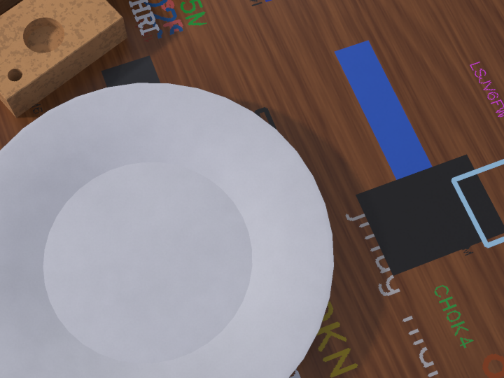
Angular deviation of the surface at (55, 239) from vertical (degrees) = 90
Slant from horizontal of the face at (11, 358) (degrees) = 21
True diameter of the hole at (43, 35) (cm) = 2.4
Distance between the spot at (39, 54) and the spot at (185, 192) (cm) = 11.9
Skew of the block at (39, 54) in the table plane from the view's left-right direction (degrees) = 42
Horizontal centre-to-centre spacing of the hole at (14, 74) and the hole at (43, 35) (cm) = 3.0
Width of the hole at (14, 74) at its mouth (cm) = 0.8
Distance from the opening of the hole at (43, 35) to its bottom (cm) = 0.9
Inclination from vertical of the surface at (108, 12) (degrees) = 90
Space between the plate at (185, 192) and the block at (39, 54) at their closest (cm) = 1.9
